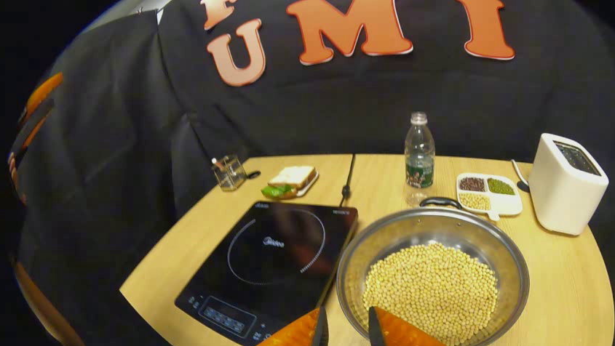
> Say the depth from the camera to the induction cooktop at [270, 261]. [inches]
13.0 in.
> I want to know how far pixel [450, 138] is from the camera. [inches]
24.3 in.
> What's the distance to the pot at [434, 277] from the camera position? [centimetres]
25.6 cm.
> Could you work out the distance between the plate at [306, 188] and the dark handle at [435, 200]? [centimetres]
33.1 cm.
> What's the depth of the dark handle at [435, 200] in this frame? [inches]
14.0 in.
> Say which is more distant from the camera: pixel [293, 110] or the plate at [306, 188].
Pixel [293, 110].
